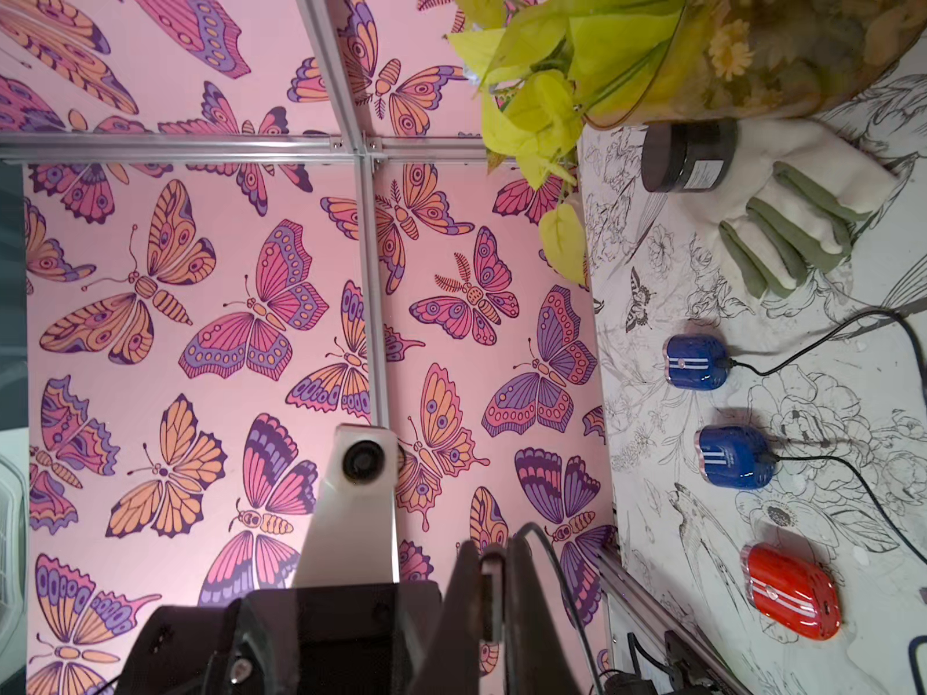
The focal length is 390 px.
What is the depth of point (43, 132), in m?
0.622
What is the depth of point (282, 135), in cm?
68.2
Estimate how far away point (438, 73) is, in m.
0.584
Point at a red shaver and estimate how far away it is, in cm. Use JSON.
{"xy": [789, 593], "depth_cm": 31.0}
